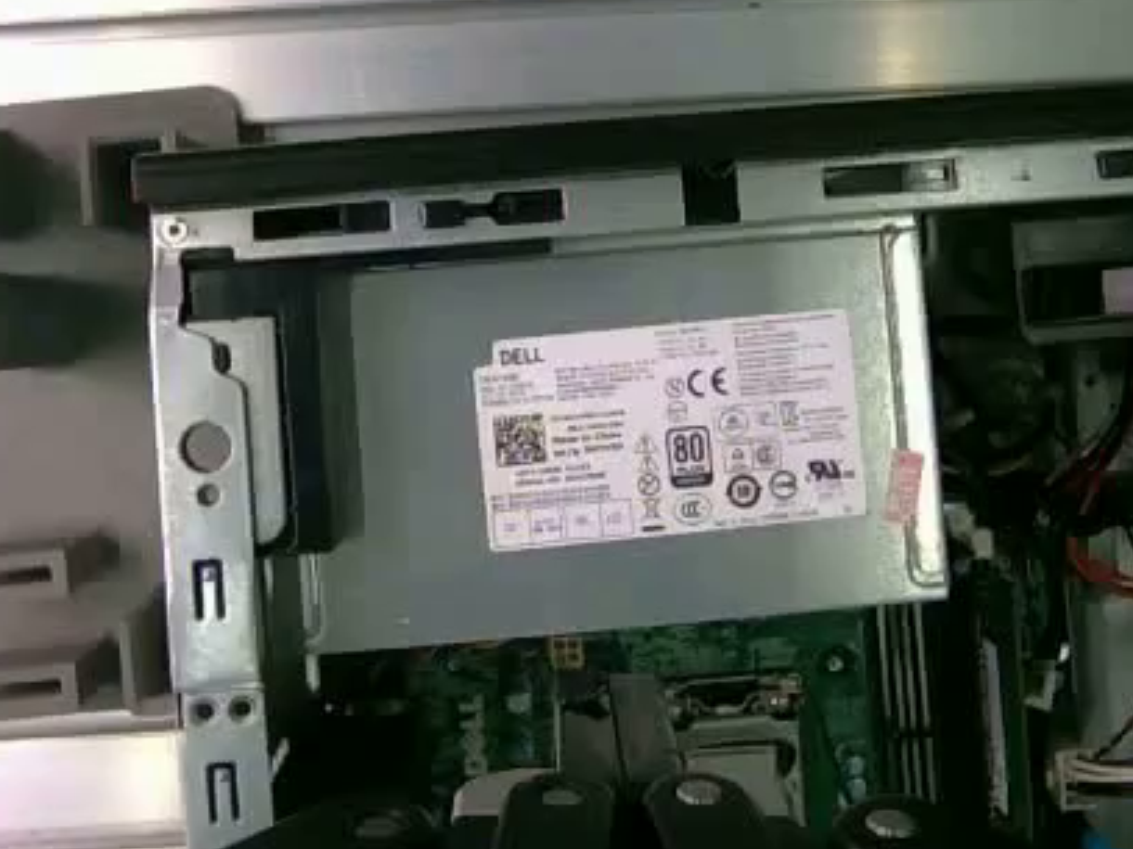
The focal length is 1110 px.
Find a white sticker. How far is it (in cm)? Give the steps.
Pixel: (688, 424)
Endpoints: (479, 448), (856, 411)
Apparent size = sqrt((856 - 479)**2 + (448 - 411)**2) = 379 px
Real size ~ 7.7 cm
Distance = focal length * real size / apparent size = 1110 * 7.7 / 379 = 22.6 cm
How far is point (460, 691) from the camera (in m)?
0.358
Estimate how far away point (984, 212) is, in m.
0.227
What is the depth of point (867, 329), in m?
0.224
